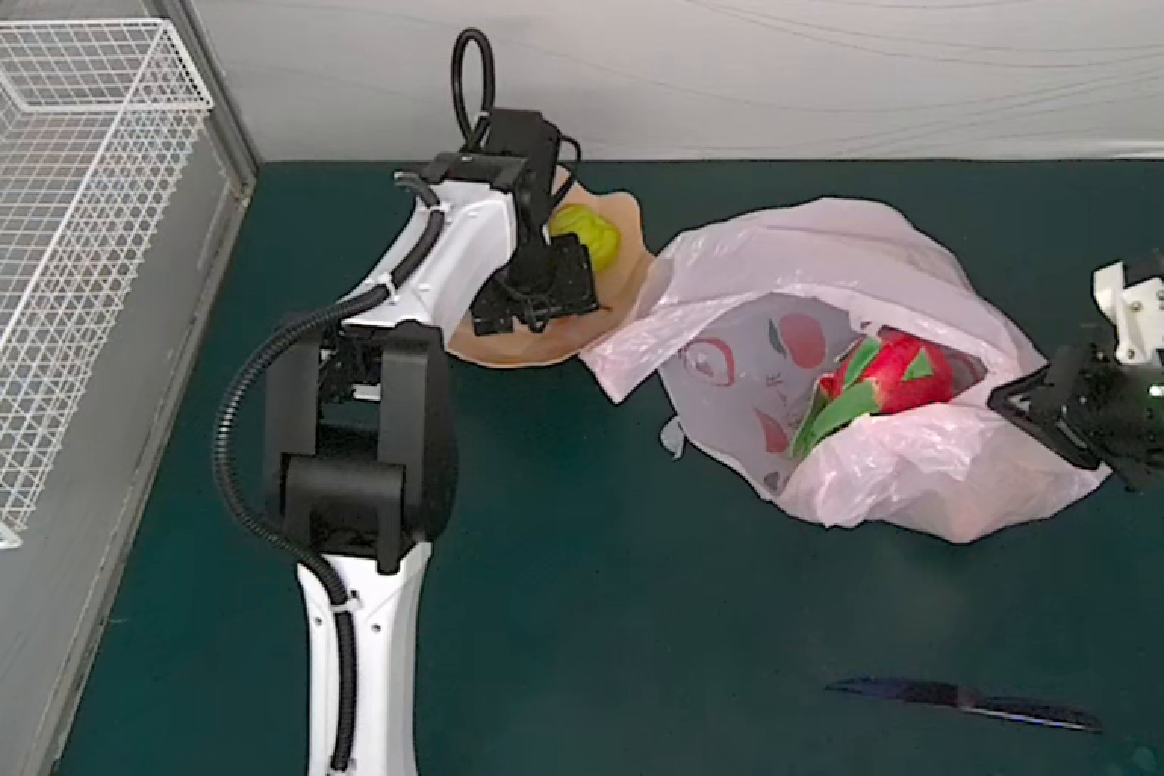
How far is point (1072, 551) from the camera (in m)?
0.96
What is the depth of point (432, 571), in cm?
66.5
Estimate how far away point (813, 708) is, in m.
0.88
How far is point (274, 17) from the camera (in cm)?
111.8
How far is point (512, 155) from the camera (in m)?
0.87
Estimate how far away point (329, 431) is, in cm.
62.7
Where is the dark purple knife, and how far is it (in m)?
(925, 692), 0.873 m
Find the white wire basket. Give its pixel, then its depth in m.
(20, 176), 0.787 m
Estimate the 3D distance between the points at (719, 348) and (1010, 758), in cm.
41.7
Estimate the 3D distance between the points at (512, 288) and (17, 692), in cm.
49.5
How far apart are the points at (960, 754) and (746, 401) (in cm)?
34.8
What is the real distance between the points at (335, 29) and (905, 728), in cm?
85.4
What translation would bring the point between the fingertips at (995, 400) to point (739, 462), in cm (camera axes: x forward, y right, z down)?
14.6, -17.6, 6.9
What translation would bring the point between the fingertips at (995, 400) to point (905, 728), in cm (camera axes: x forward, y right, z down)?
10.0, -4.6, 26.8
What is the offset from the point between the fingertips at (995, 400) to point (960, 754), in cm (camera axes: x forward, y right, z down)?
9.0, -0.6, 28.4
